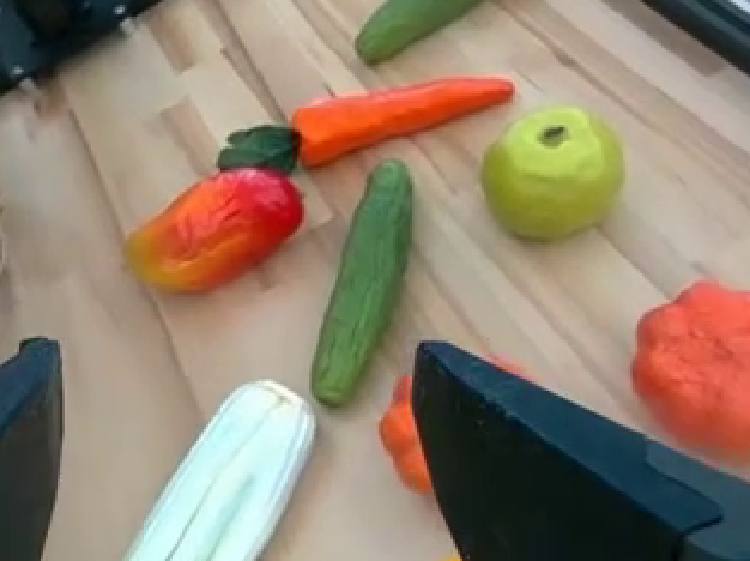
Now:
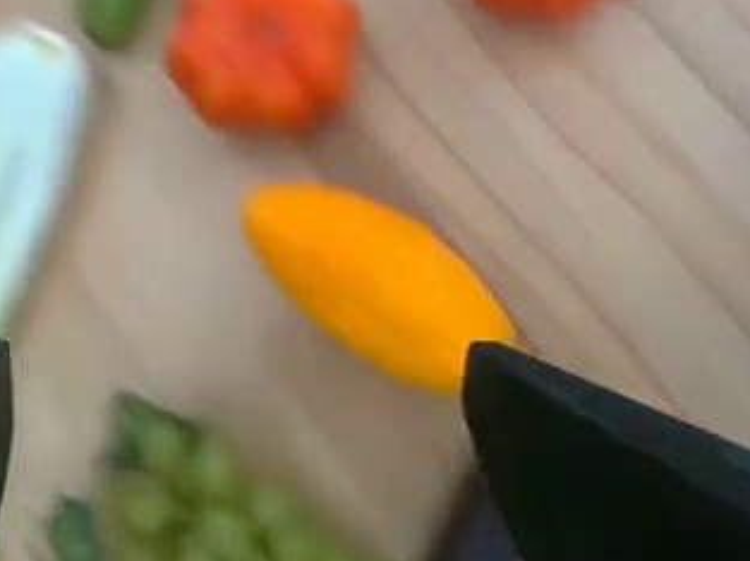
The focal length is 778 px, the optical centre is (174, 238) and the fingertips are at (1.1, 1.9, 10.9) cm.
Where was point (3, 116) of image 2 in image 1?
[240, 451]
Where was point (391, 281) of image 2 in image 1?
out of view
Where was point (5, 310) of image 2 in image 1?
out of view
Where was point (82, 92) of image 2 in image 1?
[305, 441]
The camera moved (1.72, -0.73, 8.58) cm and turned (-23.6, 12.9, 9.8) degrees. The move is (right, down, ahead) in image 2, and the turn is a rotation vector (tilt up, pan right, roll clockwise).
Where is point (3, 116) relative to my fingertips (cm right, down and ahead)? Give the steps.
Same point in image 1: (240, 451)
Lens distortion: small
Corrected for the turn = (240, 451) rotated by (23.6, -12.9, -9.8) degrees = (70, 126)
Parallax in x = 70 − 3 = 67 px
Pixels from centre = 70 − 174 = -104 px
Depth = (focal length × move right − pixels from centre × move ahead) ÷ parallax = (778 × 1.72 − (-104) × 8.58) ÷ 67 = (1338.16 − (-892.32)) ÷ 67 = 2230.48 ÷ 67 = 33.3 cm
Right of the camera = (x − centre x) × depth ÷ focal length = (3 − 174) × 33.3 ÷ 778 = -7.3 cm
Down from the camera = (y − centre y) × depth ÷ focal length = (116 − 238) × 33.3 ÷ 778 = -5.2 cm
Offset = (right, down, depth) − fingertips = (-7.3, -5.2, 33.3) − (1.1, 1.9, 10.9) = (-8.4, -7.1, 22.4) cm
Between the fingers? no
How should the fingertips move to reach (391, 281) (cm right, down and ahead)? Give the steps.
Same point in image 1: out of view, so can't triangulate
Depth ≈ 27.7 cm
Right of the camera = (x − centre x) × depth ÷ focal length = (391 − 174) × 27.7 ÷ 778 = 7.7 cm
Down from the camera = (y − centre y) × depth ÷ focal length = (281 − 238) × 27.7 ÷ 778 = 1.5 cm
Offset = (right, down, depth) − fingertips = (7.7, 1.5, 27.7) − (1.1, 1.9, 10.9) = (6.6, -0.4, 16.8) cm
Between the fingers? no
